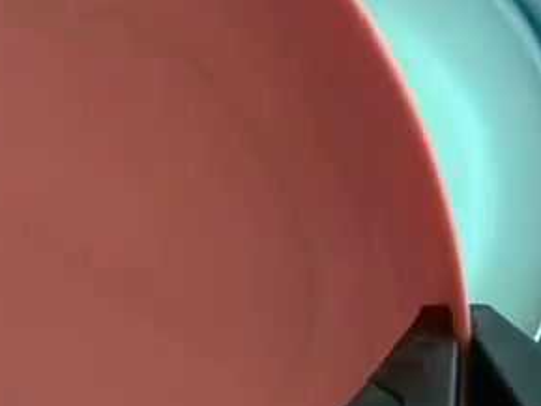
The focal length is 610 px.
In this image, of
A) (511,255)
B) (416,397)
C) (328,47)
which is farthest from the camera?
(511,255)

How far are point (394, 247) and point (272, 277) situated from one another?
0.108 feet

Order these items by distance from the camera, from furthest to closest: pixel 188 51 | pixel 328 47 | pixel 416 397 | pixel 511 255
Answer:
pixel 511 255 > pixel 188 51 > pixel 328 47 > pixel 416 397

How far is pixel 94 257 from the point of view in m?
0.147

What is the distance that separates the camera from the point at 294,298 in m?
0.128

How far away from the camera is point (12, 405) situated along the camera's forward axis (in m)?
0.160

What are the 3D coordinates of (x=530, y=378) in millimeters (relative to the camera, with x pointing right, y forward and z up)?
(31, 68, -21)

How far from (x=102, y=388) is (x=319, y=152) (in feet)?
0.269

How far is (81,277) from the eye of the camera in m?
0.149

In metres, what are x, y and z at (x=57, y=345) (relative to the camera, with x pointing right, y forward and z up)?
(-0.049, 0.155, -0.034)

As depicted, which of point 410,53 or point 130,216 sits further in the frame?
point 410,53

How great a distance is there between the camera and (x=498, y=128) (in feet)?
0.873

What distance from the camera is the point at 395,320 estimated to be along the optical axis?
111mm

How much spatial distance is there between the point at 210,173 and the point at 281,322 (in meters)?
0.035

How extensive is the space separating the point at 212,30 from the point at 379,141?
3.9cm

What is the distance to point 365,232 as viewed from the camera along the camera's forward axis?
11.1 centimetres

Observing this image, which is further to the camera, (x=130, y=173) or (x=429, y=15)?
(x=429, y=15)

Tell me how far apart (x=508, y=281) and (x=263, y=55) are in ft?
0.658

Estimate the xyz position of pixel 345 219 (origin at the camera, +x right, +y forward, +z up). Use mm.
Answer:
(14, 114, -3)

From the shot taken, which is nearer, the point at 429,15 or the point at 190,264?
the point at 190,264

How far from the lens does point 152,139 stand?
134 millimetres

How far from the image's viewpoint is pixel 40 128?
14.4cm

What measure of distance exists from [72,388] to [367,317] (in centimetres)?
7.9
